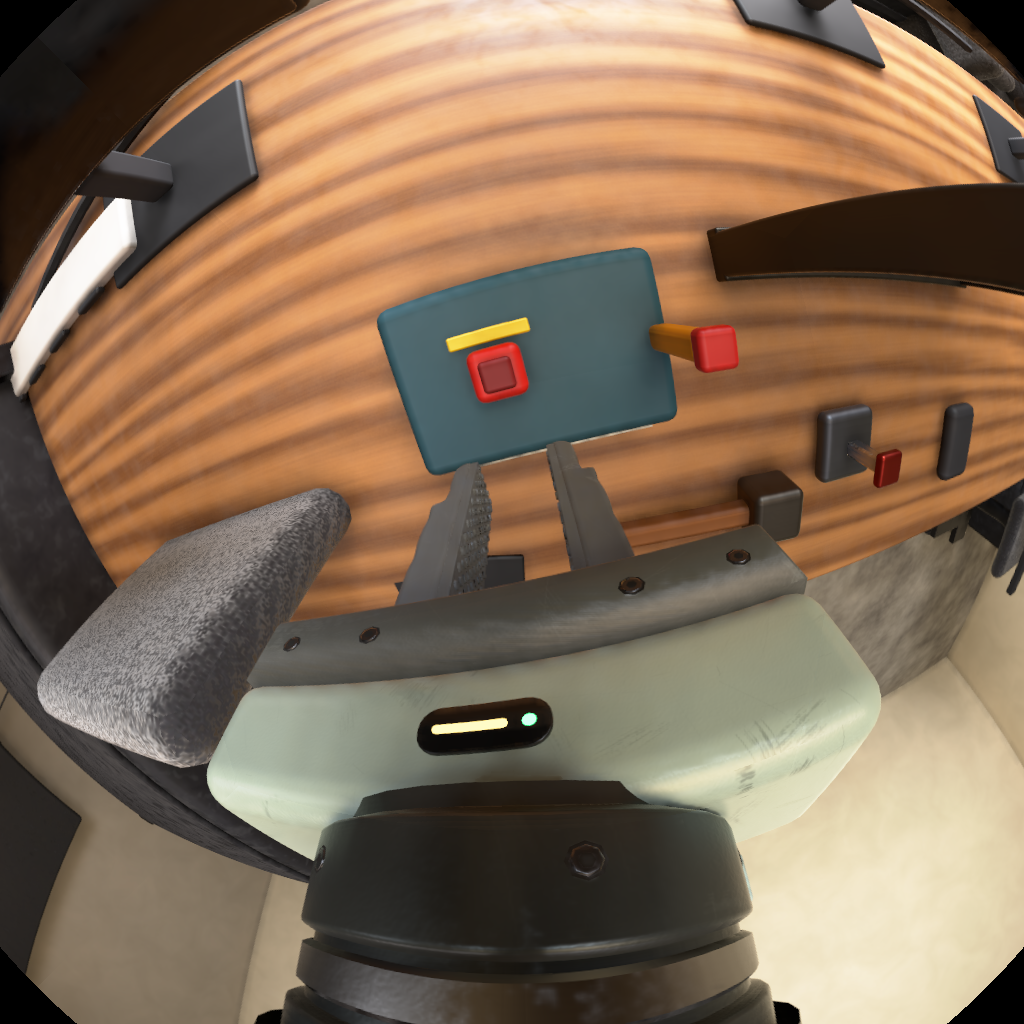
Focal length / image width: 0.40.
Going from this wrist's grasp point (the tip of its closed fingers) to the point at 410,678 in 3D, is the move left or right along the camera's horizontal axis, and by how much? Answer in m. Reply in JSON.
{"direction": "left", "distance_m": 0.020}

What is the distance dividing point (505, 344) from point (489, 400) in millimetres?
47

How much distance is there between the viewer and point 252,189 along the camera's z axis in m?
0.29

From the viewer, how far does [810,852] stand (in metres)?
1.43

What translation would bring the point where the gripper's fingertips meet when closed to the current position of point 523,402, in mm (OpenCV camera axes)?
(7, -76, 147)

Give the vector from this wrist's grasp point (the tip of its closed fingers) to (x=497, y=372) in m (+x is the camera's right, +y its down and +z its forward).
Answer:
(-0.014, -0.090, 0.111)

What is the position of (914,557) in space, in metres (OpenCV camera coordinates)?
(2.190, 0.248, 1.416)

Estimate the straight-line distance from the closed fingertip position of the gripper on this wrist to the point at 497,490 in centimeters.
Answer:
28.5

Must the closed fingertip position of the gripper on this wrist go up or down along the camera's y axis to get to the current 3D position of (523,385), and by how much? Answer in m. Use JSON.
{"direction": "up", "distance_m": 0.084}

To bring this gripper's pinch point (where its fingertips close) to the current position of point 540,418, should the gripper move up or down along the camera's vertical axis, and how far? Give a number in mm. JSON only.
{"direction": "up", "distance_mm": 63}

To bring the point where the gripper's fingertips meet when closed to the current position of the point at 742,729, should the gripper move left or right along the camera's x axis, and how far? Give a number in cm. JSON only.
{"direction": "right", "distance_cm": 2.4}

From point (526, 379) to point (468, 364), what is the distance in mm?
47

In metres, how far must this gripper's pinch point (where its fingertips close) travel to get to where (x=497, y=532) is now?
0.31

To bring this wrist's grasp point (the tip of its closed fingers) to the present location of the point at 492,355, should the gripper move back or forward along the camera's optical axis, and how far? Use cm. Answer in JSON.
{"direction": "forward", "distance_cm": 11.2}

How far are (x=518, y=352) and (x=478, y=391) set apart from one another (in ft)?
0.15

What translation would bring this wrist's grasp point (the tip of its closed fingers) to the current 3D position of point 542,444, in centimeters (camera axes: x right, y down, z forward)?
(2.4, -4.3, 16.6)

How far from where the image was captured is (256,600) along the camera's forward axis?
11.34 inches

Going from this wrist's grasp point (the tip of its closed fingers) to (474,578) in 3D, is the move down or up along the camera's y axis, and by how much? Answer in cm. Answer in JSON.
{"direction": "down", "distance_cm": 3.7}

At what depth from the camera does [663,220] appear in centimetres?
32.3

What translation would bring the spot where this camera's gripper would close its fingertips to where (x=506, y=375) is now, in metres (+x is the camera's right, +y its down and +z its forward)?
(-0.007, -0.088, 0.112)
